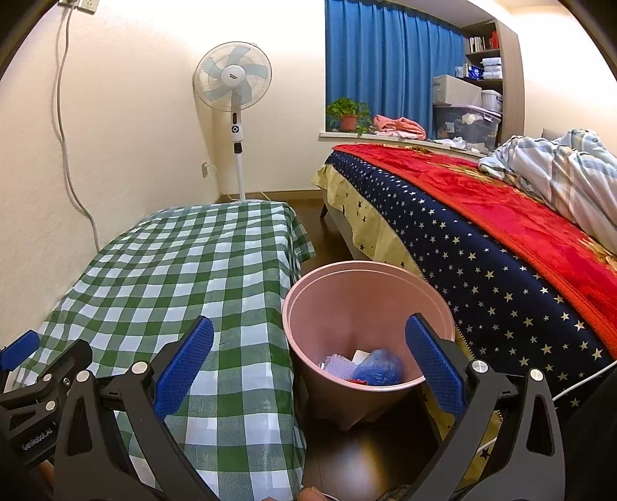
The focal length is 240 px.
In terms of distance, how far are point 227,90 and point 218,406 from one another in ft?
4.522

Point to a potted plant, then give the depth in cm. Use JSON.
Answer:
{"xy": [347, 115], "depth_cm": 162.0}

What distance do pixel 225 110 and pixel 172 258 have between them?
3.728ft

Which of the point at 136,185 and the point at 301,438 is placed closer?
the point at 301,438

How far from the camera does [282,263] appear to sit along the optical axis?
0.401 m

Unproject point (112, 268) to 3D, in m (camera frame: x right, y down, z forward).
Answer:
(-0.405, 0.032, 0.367)

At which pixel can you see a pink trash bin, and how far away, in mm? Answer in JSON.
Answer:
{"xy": [366, 308], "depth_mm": 438}

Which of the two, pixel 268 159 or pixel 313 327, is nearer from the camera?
pixel 313 327

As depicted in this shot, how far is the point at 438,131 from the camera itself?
202.4cm

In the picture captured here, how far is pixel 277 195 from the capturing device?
1659mm

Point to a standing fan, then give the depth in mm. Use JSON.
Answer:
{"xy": [233, 84], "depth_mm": 975}

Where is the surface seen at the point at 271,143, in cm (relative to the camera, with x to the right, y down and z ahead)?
(-25.1, -74.8, 148.2)

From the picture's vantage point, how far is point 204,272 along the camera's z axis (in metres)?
0.381

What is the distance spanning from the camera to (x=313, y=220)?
4.643 feet

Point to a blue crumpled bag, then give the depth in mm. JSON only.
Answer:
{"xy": [377, 367], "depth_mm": 388}

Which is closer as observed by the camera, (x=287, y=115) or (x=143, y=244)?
(x=143, y=244)

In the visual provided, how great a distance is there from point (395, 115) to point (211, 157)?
5.812 feet

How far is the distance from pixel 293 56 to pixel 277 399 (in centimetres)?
175.9

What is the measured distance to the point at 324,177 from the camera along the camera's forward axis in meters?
1.207

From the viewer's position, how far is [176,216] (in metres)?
0.601

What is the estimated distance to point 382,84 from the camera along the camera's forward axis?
6.006ft
